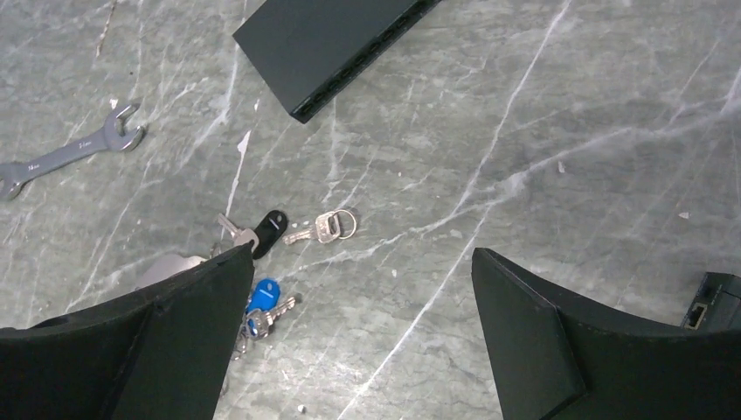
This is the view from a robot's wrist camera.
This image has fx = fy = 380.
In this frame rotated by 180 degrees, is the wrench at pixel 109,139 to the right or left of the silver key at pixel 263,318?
right
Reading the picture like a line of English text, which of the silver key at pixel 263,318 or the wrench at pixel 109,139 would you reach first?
the wrench
